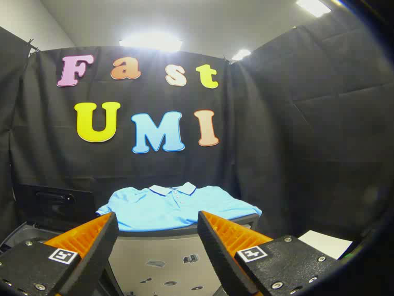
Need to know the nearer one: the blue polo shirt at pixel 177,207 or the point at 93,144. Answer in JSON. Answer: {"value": "blue polo shirt at pixel 177,207"}
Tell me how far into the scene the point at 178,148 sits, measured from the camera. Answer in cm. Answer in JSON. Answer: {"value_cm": 115.2}
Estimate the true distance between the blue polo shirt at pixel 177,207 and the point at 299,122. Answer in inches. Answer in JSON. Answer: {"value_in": 32.6}
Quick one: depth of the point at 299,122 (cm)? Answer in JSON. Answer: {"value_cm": 82.5}
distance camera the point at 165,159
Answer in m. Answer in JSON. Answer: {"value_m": 1.128}
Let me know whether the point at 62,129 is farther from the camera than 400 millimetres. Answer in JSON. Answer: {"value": true}
